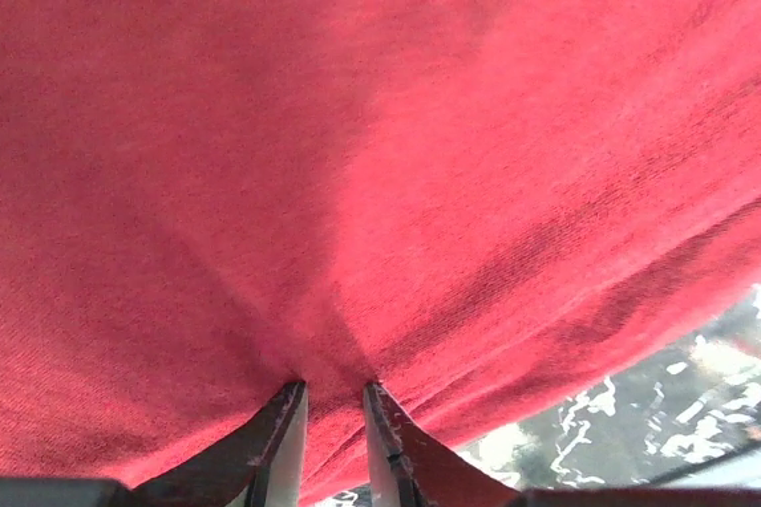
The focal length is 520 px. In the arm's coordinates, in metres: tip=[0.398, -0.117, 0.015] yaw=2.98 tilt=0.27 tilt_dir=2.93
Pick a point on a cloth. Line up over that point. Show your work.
Cloth: pixel (186, 206)
Where the gripper would land: (331, 390)
Offset right in the image ≈ -0.028 m
Offset up in the image ≈ 0.060 m
Image right, in the arm's axes = (cos(yaw), sin(yaw)) = (cos(2.98), sin(2.98)) = (-0.987, 0.161)
Image up, in the arm's axes = (-sin(yaw), cos(yaw)) = (-0.161, -0.987)
Move = offset right * image right + offset up * image up = -0.028 * (-0.987, 0.161) + 0.060 * (-0.161, -0.987) = (0.018, -0.064) m
Goal = tip + move = (0.398, -0.117) + (0.018, -0.064) = (0.416, -0.181) m
Distance to move = sqrt(0.018^2 + (-0.064)^2) = 0.066 m
Lined up before the move (within 0.02 m)? 0.066 >= 0.02, so no
